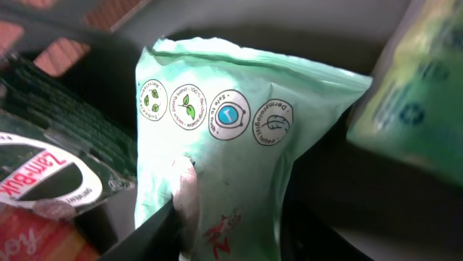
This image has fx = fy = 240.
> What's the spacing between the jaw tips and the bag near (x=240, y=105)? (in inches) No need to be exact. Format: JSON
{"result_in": 2}
